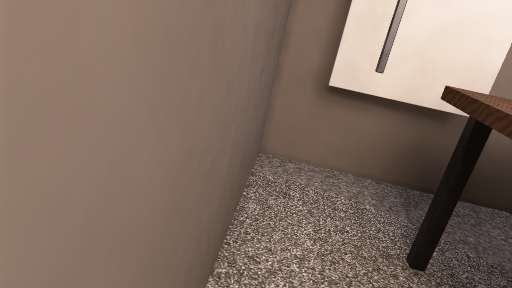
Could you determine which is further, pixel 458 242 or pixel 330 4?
pixel 330 4

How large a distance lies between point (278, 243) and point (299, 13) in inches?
54.02

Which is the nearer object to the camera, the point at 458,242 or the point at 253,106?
the point at 253,106

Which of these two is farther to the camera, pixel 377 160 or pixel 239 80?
pixel 377 160

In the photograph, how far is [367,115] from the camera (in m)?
2.201

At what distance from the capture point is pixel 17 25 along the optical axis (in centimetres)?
16.3

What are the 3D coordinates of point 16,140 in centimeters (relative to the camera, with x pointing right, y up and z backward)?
(-12.7, 0.2, -17.9)

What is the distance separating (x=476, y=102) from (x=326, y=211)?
0.914m

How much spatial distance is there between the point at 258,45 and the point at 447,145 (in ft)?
5.640

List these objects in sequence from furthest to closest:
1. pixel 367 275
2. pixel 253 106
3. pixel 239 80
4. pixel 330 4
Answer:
pixel 330 4 → pixel 367 275 → pixel 253 106 → pixel 239 80

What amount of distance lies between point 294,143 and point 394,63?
81.8cm

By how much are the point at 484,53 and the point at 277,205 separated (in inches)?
53.33

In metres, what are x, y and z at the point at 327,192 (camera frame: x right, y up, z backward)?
(0.429, -0.291, -2.026)

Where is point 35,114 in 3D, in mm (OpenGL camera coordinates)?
(-123, 16, -189)

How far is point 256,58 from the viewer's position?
1.059m

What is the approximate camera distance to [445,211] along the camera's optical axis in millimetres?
1375

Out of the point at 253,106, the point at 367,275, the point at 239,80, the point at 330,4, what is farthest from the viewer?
the point at 330,4

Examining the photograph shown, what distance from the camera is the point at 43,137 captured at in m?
0.199

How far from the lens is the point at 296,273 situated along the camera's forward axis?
132.2 cm

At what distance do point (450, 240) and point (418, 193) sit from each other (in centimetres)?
52.7

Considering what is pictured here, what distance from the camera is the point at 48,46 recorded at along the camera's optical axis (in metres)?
0.186

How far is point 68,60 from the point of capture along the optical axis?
0.672 feet

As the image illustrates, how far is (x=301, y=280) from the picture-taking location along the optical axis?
50.85 inches
